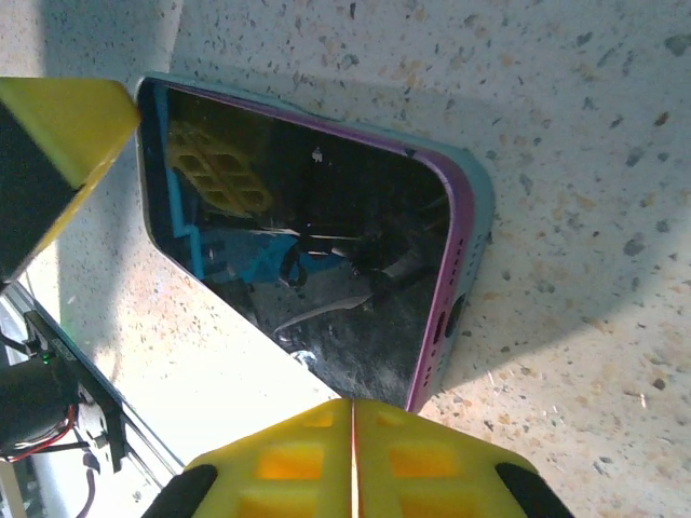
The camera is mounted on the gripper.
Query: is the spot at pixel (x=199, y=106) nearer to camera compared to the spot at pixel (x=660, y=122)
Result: No
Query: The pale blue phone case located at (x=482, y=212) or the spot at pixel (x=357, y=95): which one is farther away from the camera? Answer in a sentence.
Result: Looking at the pale blue phone case located at (x=482, y=212) and the spot at pixel (x=357, y=95), the one further back is the spot at pixel (x=357, y=95).
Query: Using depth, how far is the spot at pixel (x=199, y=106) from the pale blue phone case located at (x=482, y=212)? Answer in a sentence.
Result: Taking depth into account, the spot at pixel (x=199, y=106) and the pale blue phone case located at (x=482, y=212) are 4.0 inches apart.
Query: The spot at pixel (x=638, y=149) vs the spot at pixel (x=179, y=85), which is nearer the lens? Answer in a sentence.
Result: Between the spot at pixel (x=638, y=149) and the spot at pixel (x=179, y=85), the lens is nearest to the spot at pixel (x=638, y=149).
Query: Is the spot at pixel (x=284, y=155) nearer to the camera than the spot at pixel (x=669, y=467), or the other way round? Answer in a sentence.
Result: The spot at pixel (x=669, y=467) and the spot at pixel (x=284, y=155) differ in depth, and the closer of them is the spot at pixel (x=669, y=467).
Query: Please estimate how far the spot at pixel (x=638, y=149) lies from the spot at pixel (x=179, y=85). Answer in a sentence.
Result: A straight line from the spot at pixel (x=638, y=149) to the spot at pixel (x=179, y=85) would be 5.4 inches long.
